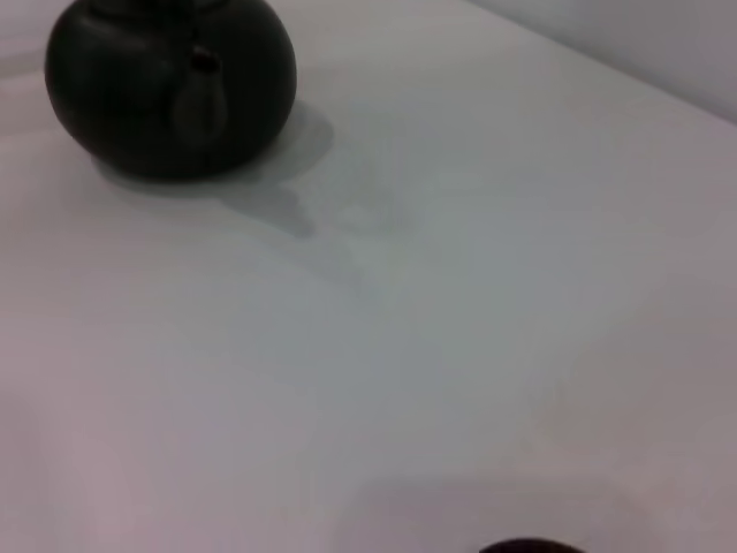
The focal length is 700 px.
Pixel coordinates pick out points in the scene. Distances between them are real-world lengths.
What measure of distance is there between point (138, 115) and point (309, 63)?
0.196m

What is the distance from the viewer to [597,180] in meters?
0.373

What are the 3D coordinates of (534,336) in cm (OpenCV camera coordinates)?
(6.4, 2.4, 28.2)

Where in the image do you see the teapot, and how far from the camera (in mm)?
[171, 86], 324 mm

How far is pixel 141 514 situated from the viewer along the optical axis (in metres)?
0.223

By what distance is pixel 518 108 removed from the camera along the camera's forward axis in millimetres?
440

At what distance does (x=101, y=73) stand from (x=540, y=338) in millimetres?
235

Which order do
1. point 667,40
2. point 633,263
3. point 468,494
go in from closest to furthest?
point 468,494
point 633,263
point 667,40

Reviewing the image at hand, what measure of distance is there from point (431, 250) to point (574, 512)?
0.466 feet

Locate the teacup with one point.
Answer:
(530,546)

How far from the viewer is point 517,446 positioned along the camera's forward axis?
24.1cm

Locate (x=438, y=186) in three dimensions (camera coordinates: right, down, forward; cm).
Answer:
(3.3, -4.9, 37.2)

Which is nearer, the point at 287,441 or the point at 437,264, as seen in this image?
the point at 287,441

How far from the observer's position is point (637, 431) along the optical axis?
246 mm

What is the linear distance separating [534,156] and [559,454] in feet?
0.669

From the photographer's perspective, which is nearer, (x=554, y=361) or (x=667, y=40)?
(x=554, y=361)

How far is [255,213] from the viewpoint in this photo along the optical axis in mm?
355

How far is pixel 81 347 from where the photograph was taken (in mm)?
282

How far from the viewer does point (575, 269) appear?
31.5cm
